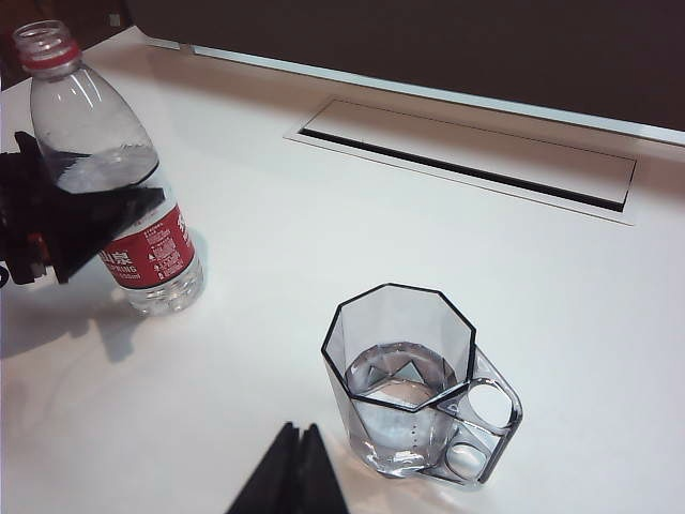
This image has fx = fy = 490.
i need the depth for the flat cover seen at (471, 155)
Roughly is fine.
approx. 22 in
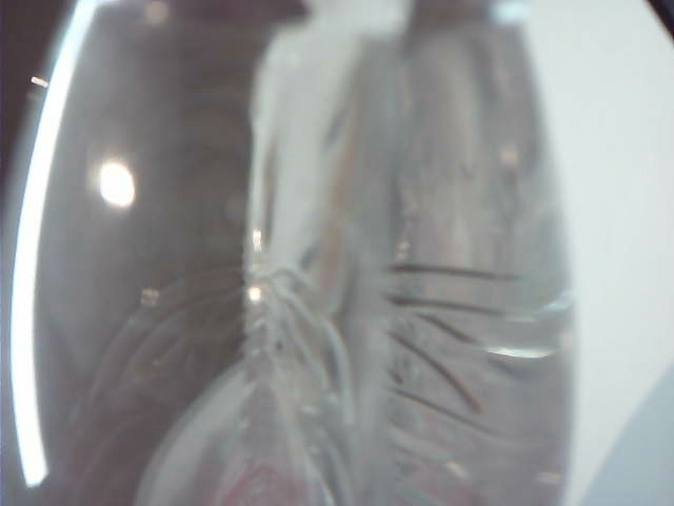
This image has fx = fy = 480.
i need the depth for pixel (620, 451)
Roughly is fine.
approx. 7 in
